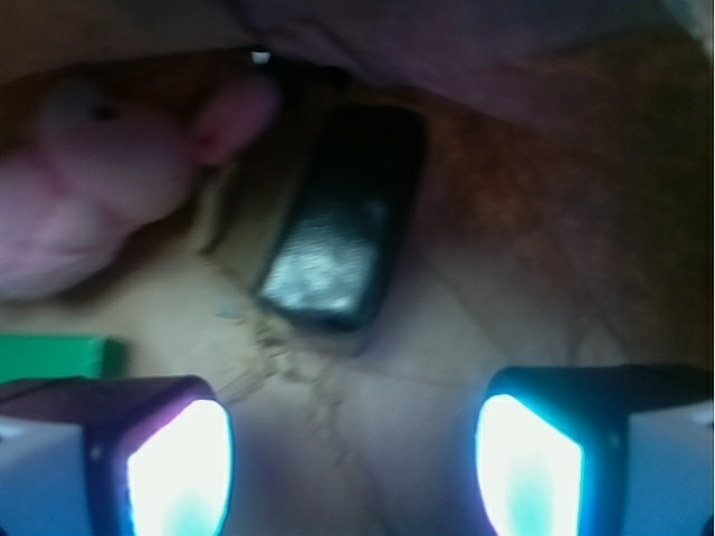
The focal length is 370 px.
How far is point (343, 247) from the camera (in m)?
0.090
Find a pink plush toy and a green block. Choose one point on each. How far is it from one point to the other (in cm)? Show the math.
Pink plush toy: pixel (107, 166), depth ~ 8.8 cm
Green block: pixel (28, 356), depth ~ 9.2 cm
Offset across the image ~ 5.6 cm
Depth offset = 9.2 - 8.8 = 0.4 cm
Total distance = sqrt(offset across the image**2 + depth offset**2) = sqrt(5.6**2 + 0.4**2) = 5.6 cm
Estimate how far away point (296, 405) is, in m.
0.100
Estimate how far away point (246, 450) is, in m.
0.097
